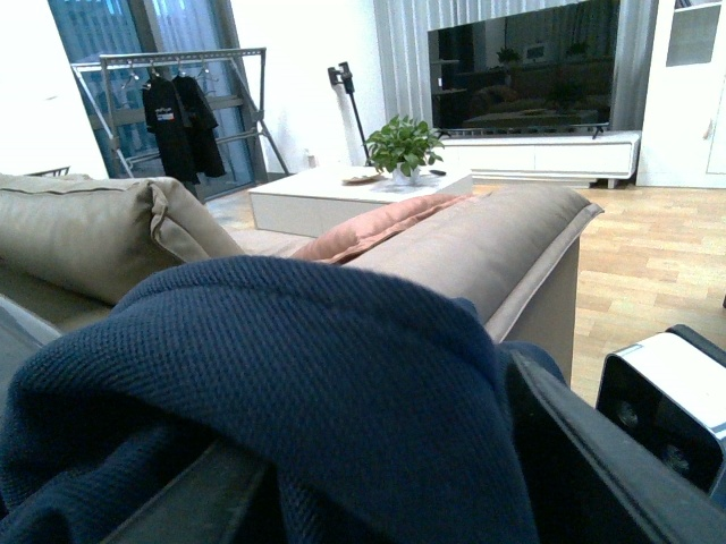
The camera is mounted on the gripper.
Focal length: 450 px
### Tell which is farther away: pixel x=277, y=323 or pixel x=513, y=260.
pixel x=513, y=260

### Check whether the distance from the camera to pixel x=125, y=195 is below 40 centimetres.
no

### What's the distance from my viewpoint to pixel x=166, y=277? Use cm. Roughly is fine.
8 centimetres

### I need the actual distance from pixel x=288, y=515 to pixel x=166, y=277, not the on-screen one. Use cm. Roughly is fine.
4 centimetres

### distance camera pixel x=288, y=515
Use cm. Roughly is fine.
6 centimetres

### what depth is pixel x=136, y=229 at
Use cm. Roughly is fine.
56 centimetres

